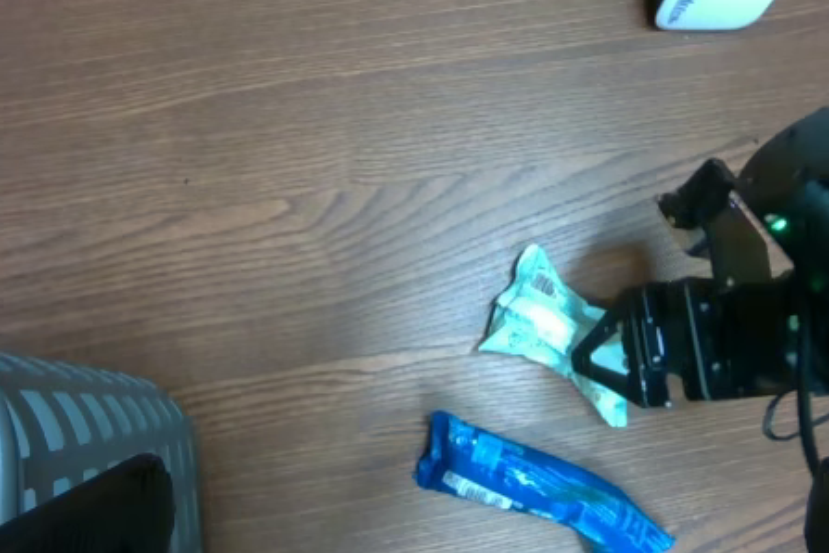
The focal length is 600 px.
The separation between the fingertips and the white printed label at x=468, y=488 measures thirty-three centimetres.
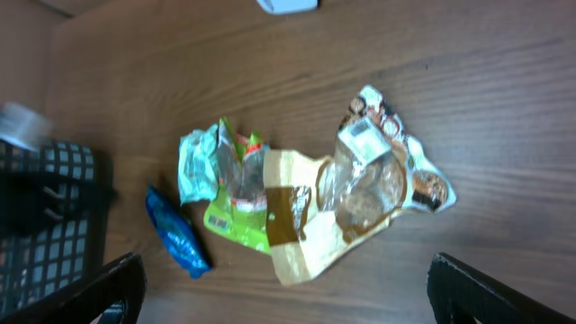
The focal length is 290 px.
The separation between the fingertips and the white printed label at x=361, y=136 measures twenty-five centimetres.
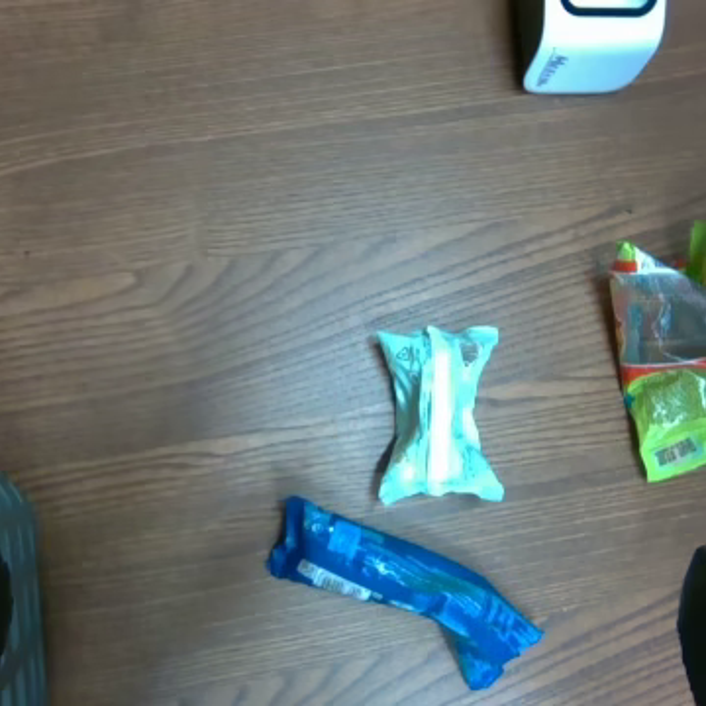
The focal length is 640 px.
The separation between the fingertips and the white printed label at x=330, y=581 measures thirty-two centimetres.
